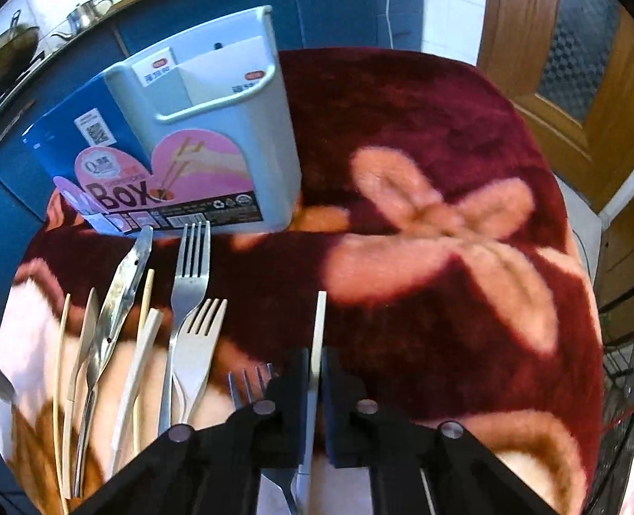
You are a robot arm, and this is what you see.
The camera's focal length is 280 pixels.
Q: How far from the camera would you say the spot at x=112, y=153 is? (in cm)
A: Roughly 10.7 centimeters.
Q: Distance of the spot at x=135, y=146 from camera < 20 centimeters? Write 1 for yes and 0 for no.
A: 1
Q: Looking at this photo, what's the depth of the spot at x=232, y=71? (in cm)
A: Close to 12.8 centimeters.
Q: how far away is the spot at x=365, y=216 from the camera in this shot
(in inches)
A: Somewhere near 7.1 inches.
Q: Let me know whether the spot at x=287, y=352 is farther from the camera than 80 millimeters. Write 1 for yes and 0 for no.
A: 1
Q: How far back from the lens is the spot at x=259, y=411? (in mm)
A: Its depth is about 71 millimeters.
